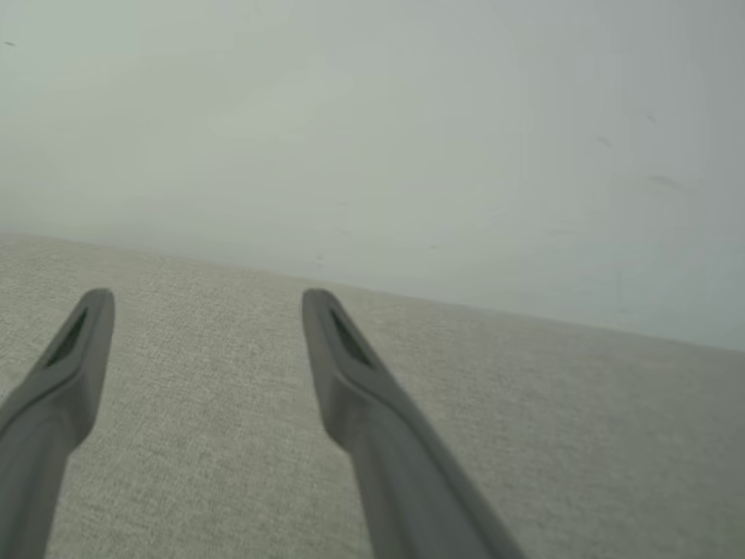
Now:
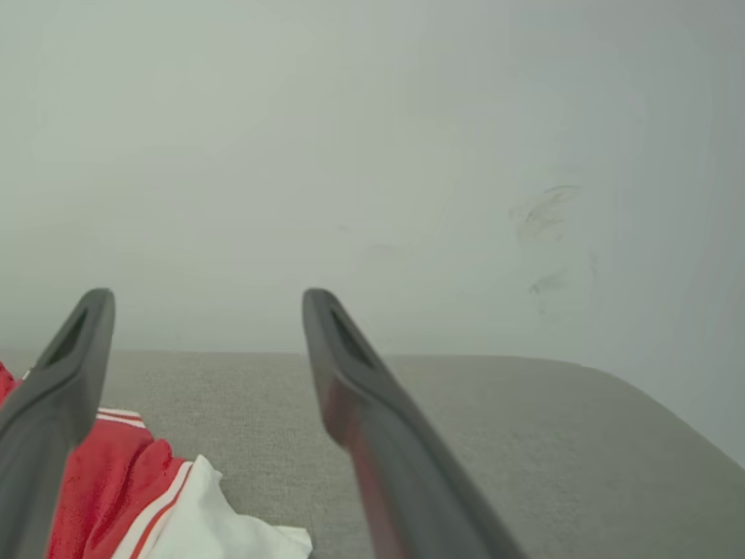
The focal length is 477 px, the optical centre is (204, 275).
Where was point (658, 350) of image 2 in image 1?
out of view
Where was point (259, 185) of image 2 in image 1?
[485, 60]
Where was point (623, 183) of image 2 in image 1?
out of view
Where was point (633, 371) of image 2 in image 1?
out of view
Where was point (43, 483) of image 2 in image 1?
on the gripper
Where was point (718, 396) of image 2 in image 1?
out of view
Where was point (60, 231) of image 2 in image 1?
[190, 107]
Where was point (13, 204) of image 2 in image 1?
[136, 67]
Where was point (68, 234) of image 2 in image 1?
[200, 112]
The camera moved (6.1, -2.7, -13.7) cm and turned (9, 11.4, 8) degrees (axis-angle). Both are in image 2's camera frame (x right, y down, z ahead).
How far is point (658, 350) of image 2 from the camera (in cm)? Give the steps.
Same point in image 1: out of view, so can't triangulate
Depth by eye ≈ 60.3 cm
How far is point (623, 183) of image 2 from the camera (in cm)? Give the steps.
Same point in image 1: out of view, so can't triangulate
Depth by eye ≈ 54.2 cm
